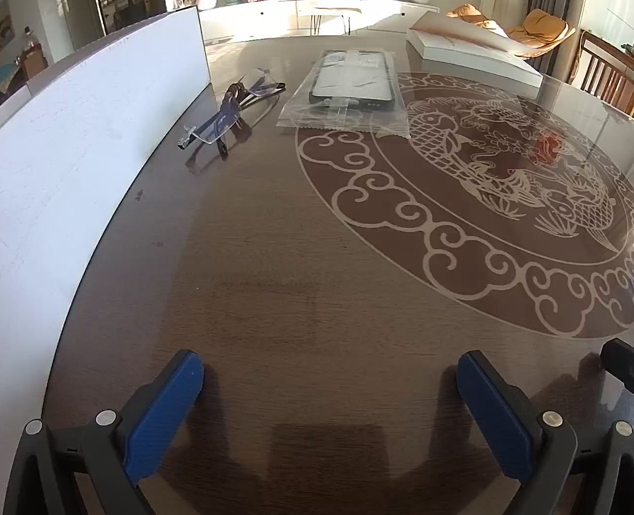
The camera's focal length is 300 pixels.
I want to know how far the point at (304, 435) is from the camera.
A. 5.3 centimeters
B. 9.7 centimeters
B
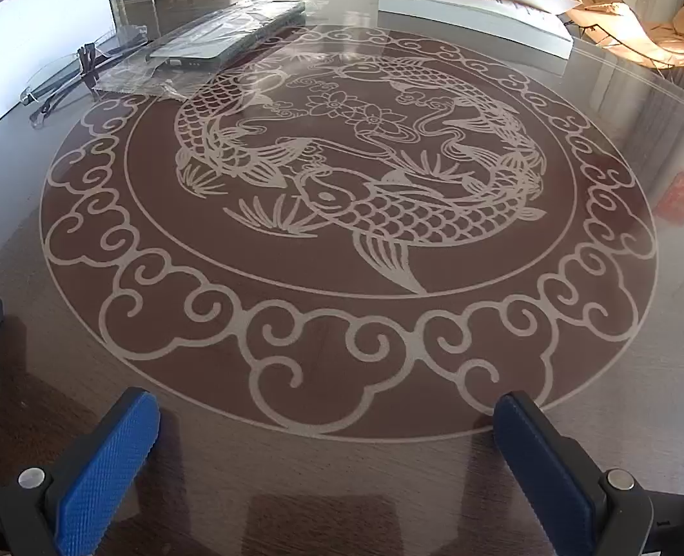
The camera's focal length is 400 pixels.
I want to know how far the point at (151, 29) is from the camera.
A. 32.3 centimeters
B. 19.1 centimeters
A
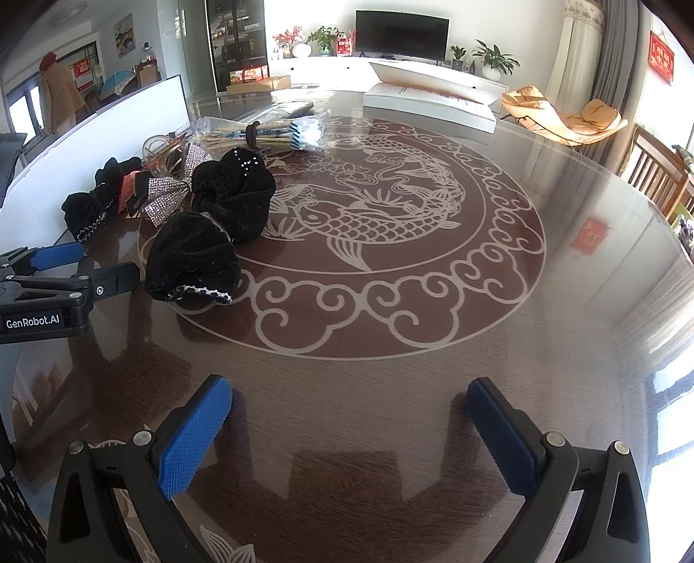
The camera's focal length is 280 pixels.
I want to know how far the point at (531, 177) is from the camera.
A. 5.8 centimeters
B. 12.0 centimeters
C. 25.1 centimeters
C
